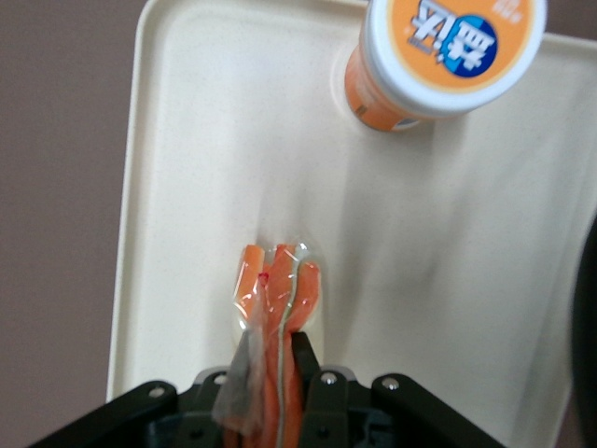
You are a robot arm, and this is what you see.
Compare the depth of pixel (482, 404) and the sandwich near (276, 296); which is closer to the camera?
the sandwich near (276, 296)
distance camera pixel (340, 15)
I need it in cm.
~18.4 centimeters
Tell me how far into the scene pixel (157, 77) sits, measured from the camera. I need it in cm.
~18.8 centimeters
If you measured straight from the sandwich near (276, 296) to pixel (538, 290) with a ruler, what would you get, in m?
~0.158 meters
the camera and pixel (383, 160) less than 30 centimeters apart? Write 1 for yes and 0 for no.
1
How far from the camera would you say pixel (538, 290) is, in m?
~0.209 meters
